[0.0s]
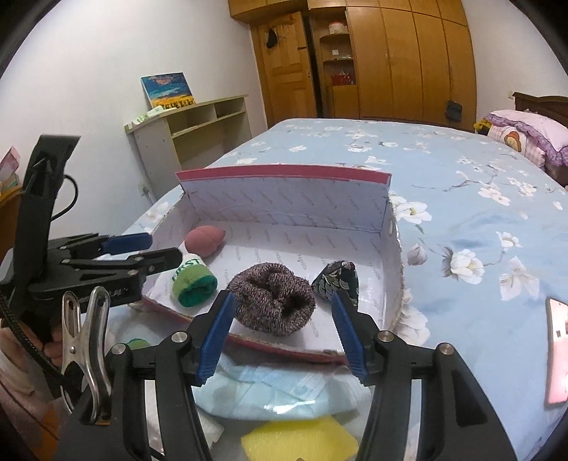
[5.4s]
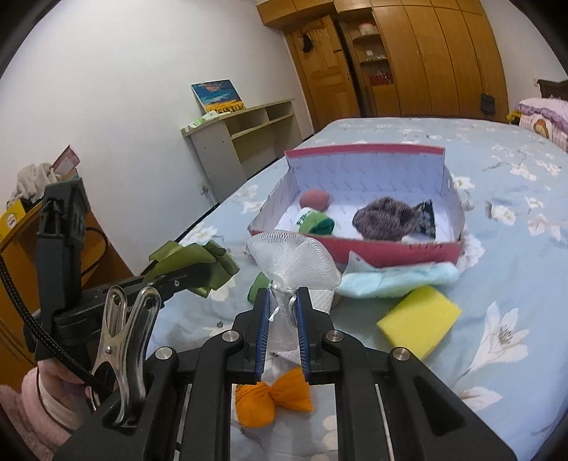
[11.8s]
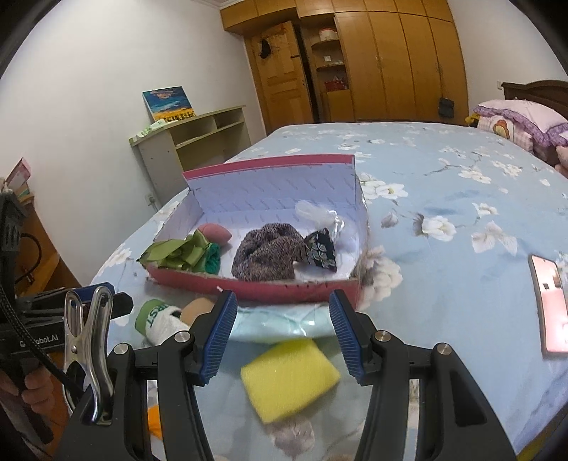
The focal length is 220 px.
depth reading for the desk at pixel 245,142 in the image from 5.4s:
1897 mm.
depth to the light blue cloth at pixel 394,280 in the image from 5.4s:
174 mm.
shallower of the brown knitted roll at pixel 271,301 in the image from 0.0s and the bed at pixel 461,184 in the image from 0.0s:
The brown knitted roll.
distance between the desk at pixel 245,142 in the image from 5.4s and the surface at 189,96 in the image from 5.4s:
710 mm.
